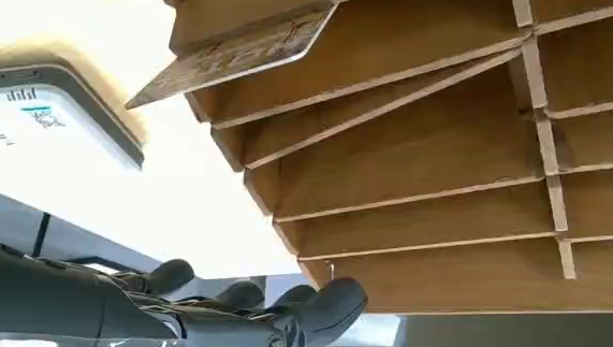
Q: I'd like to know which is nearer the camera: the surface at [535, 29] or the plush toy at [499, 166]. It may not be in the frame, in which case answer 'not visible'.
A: not visible
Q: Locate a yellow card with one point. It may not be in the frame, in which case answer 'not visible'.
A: not visible
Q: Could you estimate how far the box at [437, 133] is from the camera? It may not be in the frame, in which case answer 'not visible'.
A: 178 mm.
